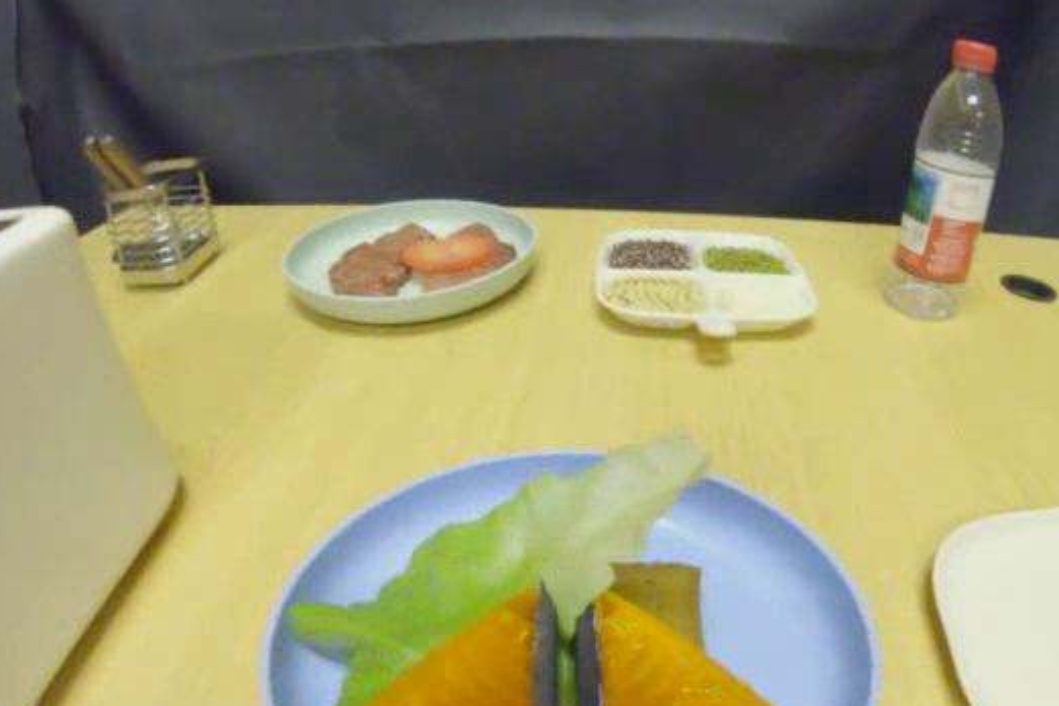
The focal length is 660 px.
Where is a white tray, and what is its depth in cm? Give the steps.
Location: (751, 300)
Opposite edges: (593, 278), (814, 289)
Apparent size = √((814 − 593)² + (289 − 278)²) = 221 px
True size ≈ 17.3 cm
Distance = focal length × true size / apparent size = 660 × 17.3 / 221 = 51.7 cm
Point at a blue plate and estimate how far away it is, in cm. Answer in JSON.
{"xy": [787, 631], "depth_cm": 20.3}
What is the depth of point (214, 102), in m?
0.721
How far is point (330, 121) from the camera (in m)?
0.751
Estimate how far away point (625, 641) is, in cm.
11.4
